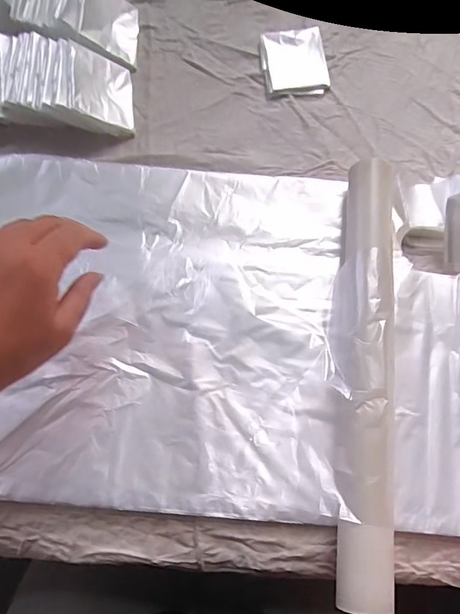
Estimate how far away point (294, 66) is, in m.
0.474
